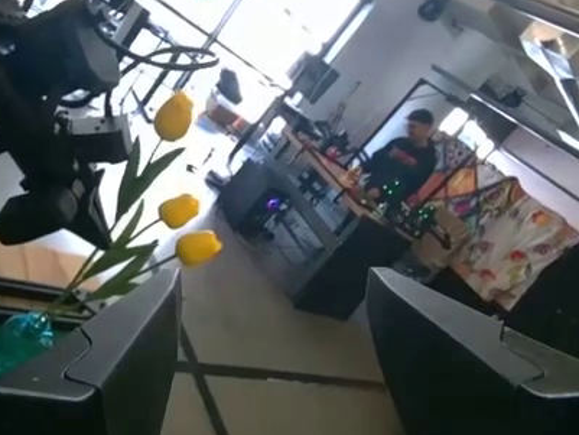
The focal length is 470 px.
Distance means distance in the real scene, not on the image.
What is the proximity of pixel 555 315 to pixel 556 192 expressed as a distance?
1.287 m

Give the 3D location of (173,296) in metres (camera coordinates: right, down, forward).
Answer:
(-0.023, 0.016, 0.092)

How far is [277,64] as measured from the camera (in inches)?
201.57

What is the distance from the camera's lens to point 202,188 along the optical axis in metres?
3.918

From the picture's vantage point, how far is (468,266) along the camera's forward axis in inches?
199.15

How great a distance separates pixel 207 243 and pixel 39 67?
230 mm

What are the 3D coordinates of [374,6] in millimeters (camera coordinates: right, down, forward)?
(923, -2320, 5252)

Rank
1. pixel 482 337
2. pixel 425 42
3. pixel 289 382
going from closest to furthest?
pixel 482 337 < pixel 289 382 < pixel 425 42

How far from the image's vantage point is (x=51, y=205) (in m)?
0.381

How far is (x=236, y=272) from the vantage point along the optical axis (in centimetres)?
323.3

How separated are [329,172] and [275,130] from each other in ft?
2.655

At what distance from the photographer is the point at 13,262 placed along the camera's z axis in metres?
0.705

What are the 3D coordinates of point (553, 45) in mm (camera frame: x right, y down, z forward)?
(2134, -1400, 4018)

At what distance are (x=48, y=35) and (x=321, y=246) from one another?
3.183 metres

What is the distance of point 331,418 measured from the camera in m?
2.626

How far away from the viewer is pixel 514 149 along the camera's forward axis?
5.224 meters

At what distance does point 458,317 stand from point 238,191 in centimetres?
380.0

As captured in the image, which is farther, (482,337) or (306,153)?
(306,153)

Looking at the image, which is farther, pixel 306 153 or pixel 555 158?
pixel 555 158

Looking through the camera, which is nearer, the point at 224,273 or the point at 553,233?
the point at 224,273

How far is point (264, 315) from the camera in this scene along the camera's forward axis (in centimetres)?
301.7

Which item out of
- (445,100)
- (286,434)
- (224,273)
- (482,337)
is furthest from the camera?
(445,100)

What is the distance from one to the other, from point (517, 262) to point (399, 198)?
1.880 metres
